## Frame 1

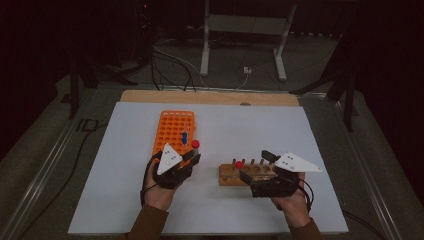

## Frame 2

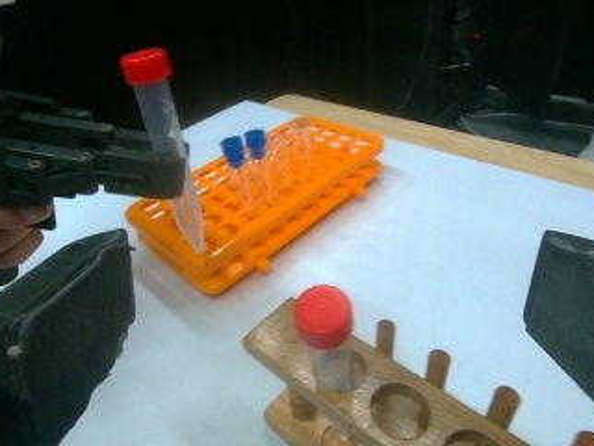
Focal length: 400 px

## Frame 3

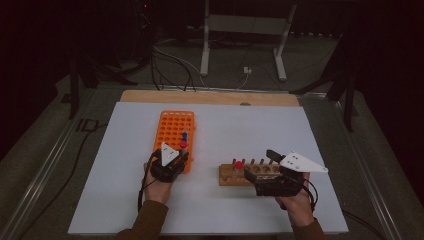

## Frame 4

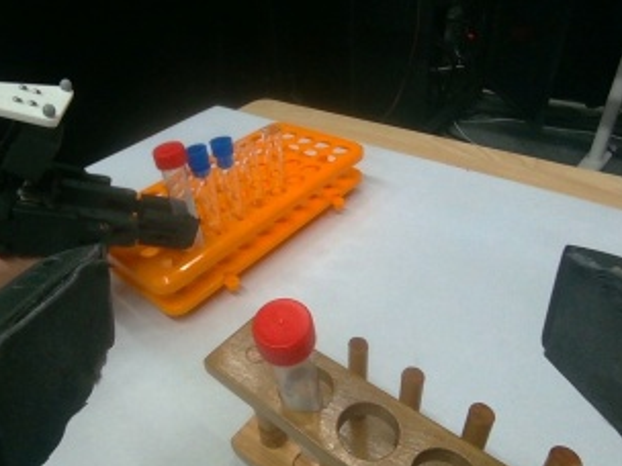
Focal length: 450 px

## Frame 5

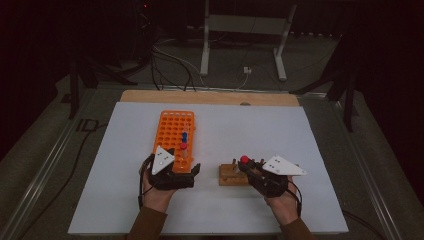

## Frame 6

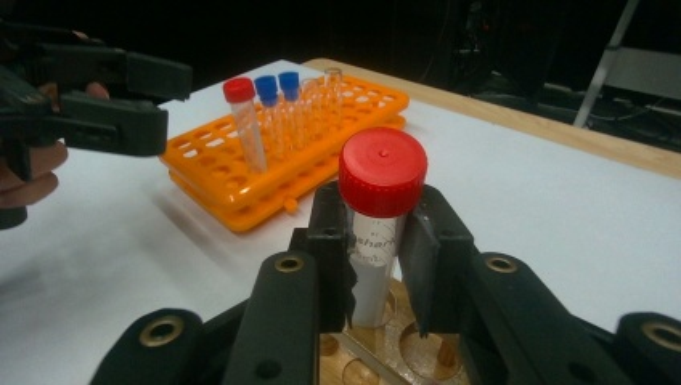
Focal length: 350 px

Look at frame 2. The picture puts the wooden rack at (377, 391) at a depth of 16.5 centimeters.
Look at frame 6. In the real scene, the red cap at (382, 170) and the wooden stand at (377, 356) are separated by 8.8 centimeters, point to point.
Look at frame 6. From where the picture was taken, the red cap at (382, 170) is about 6.7 centimeters away.
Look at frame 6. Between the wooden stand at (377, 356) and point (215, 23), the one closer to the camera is the wooden stand at (377, 356).
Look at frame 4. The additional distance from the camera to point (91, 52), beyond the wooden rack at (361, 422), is 90.0 centimeters.
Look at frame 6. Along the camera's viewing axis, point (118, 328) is 23.1 centimeters out.
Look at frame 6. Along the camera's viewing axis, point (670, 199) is 31.0 centimeters out.
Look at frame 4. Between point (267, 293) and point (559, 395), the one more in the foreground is point (559, 395).
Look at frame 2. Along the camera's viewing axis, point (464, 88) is 186.7 centimeters out.
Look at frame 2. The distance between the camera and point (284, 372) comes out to 17.7 centimeters.
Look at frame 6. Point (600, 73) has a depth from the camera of 136.3 centimeters.
